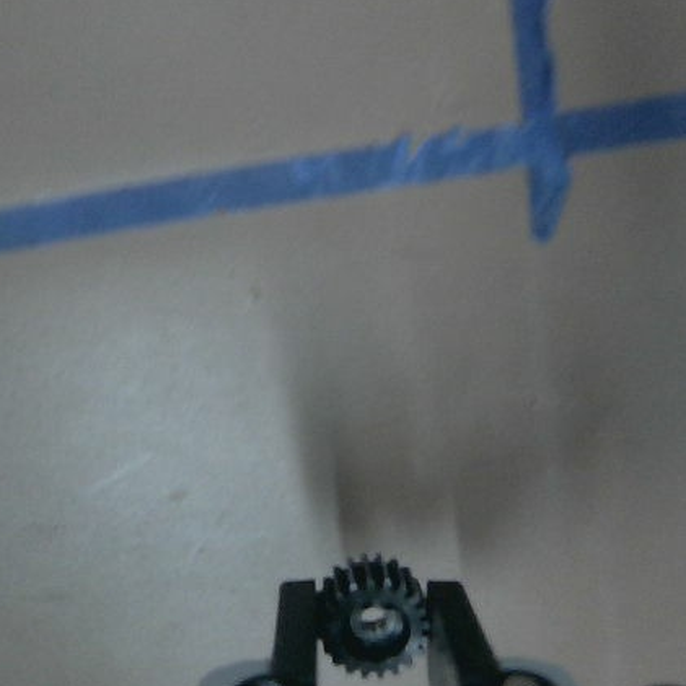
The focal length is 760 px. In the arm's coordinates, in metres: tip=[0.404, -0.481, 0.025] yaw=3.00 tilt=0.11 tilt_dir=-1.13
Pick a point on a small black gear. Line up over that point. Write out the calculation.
Small black gear: pixel (372, 600)
Spot straight below the gripper: (371, 628)
Gap right in the image: about 0.001 m
Gap up in the image: about 0.010 m
Image right, in the arm's axes = (cos(yaw), sin(yaw)) = (cos(3.00), sin(3.00)) = (-0.990, 0.141)
Image up, in the arm's axes = (-sin(yaw), cos(yaw)) = (-0.141, -0.990)
Move = gap right * image right + gap up * image up = 0.001 * (-0.990, 0.141) + 0.010 * (-0.141, -0.990) = (-0.002, -0.010) m
New position = tip + move = (0.404, -0.481) + (-0.002, -0.010) = (0.402, -0.491) m
Length of the move = sqrt((-0.002)^2 + (-0.010)^2) = 0.010 m
Lined up already (within 0.02 m)? 0.010 < 0.02, so yes
